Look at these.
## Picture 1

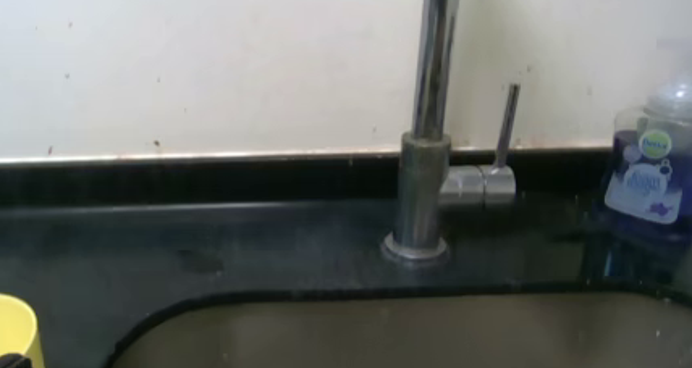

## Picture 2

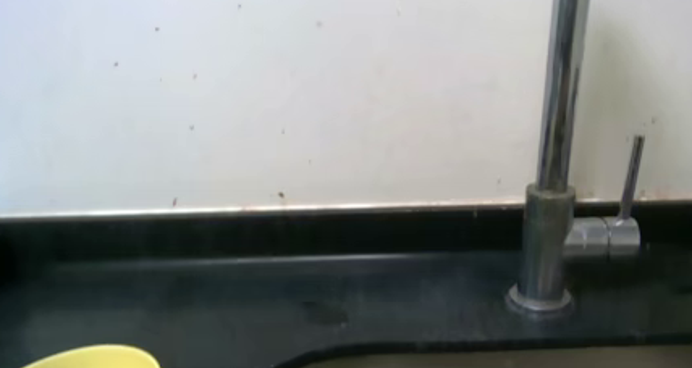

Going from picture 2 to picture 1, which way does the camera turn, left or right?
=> Right
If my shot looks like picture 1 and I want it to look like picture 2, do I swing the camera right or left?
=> Left
